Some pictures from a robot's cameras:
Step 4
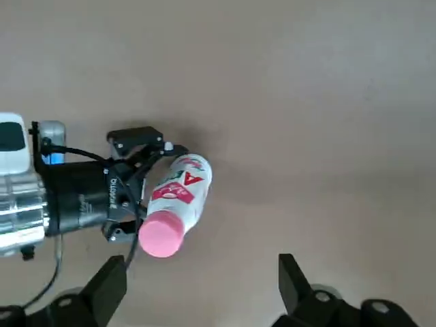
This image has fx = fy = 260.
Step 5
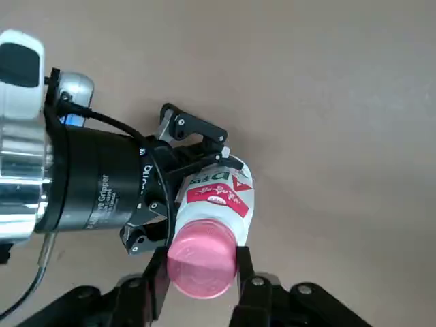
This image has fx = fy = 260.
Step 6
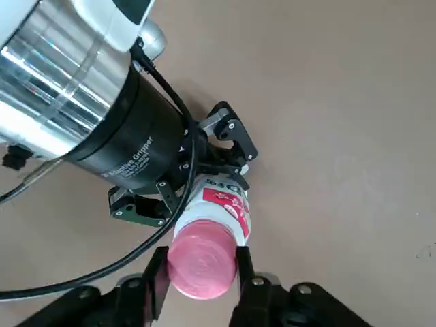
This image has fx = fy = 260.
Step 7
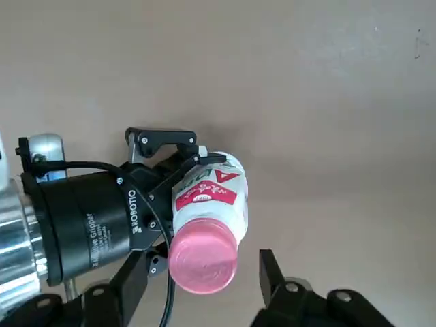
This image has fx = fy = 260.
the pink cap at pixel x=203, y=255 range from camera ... 0.149 meters
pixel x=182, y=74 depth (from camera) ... 0.319 meters
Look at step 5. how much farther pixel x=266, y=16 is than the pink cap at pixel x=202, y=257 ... 0.162 meters
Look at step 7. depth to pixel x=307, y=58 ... 0.309 meters
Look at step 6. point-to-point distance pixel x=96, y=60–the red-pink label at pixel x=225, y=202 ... 0.119 meters
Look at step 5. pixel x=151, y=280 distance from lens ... 0.114 meters
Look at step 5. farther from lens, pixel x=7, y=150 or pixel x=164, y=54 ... Pixel x=164, y=54
